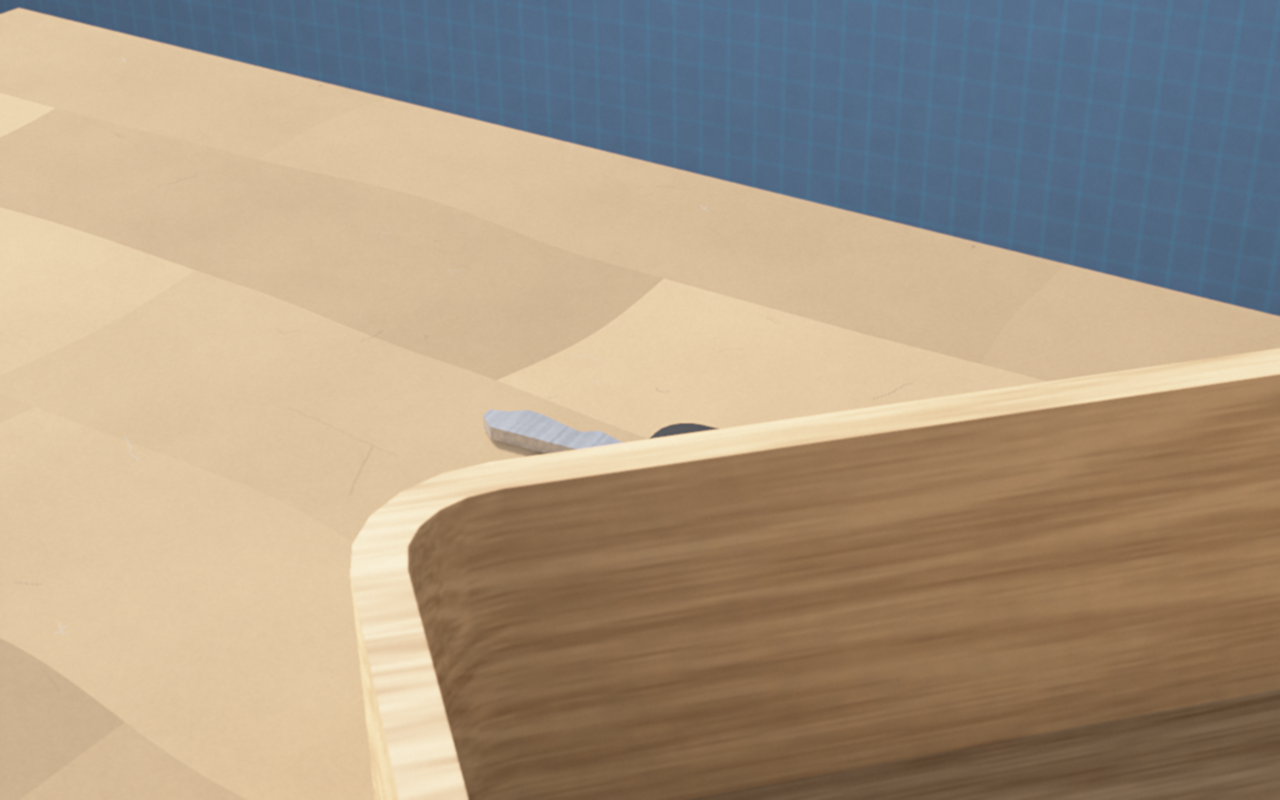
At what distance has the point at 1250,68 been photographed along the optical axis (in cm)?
226.3

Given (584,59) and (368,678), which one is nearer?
(368,678)

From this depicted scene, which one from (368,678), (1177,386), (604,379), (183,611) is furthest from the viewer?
(604,379)

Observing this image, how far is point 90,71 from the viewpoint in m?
0.471

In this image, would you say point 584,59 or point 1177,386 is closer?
point 1177,386

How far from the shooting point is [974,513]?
0.727 feet

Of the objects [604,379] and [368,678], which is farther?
[604,379]

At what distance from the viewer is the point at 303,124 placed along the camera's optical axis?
438 millimetres

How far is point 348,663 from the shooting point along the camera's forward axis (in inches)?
10.29

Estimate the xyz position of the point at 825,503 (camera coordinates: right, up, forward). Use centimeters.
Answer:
(2.1, -1.2, 21.5)

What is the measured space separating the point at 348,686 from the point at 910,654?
7.8 centimetres

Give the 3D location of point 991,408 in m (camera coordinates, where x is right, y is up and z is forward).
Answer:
(0.040, -0.001, 0.217)

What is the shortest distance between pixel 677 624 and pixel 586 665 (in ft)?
0.038

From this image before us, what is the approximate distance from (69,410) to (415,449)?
0.205 ft

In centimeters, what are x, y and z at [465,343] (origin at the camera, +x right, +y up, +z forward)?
(-3.2, 1.0, 34.3)

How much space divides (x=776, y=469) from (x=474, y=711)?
44mm

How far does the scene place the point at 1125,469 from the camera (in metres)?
0.224

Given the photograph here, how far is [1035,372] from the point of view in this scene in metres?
0.331

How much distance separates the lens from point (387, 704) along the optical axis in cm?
17.2

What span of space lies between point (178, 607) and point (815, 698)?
0.324ft

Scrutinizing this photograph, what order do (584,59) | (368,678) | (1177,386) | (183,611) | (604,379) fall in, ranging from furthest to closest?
(584,59) → (604,379) → (183,611) → (1177,386) → (368,678)

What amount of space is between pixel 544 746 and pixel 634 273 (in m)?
0.159

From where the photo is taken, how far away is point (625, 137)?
275.4cm
